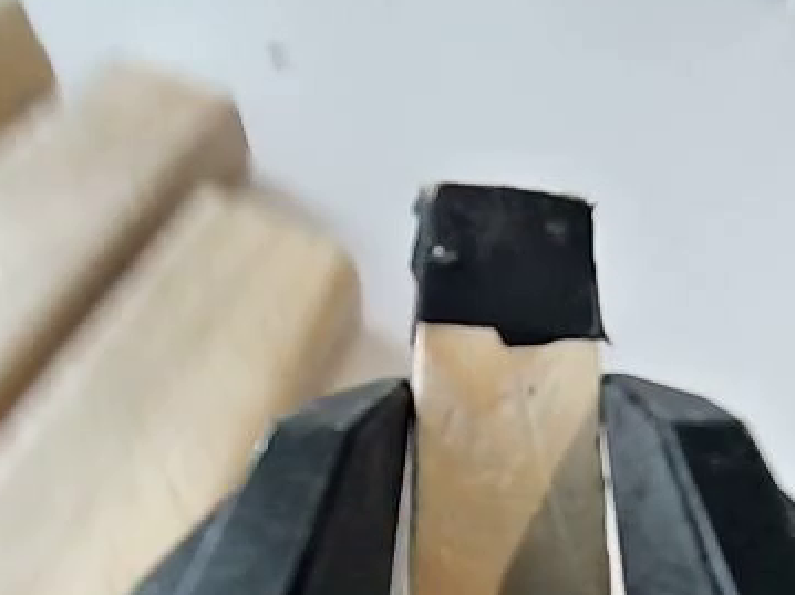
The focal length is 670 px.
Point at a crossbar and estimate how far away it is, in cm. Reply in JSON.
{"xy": [503, 264], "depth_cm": 11.5}
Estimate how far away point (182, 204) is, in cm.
15.2
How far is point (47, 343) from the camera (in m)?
0.12
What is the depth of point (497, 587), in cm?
9.1
